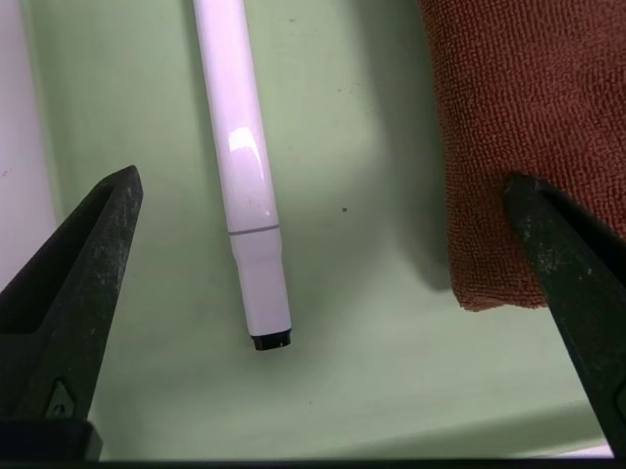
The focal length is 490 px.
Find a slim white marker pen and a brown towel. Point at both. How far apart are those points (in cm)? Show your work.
Slim white marker pen: at (249, 209), depth ≈ 14.5 cm
Brown towel: at (597, 18), depth ≈ 11.1 cm
Gap across the image ≈ 9.3 cm
Depth gap = 14.5 - 11.1 = 3.4 cm
Total distance = √(gap across the image² + depth gap²) = √(9.3² + 3.4²) = 9.9 cm
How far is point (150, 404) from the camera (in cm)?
15.9
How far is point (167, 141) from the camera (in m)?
0.16
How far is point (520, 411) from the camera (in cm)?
16.4
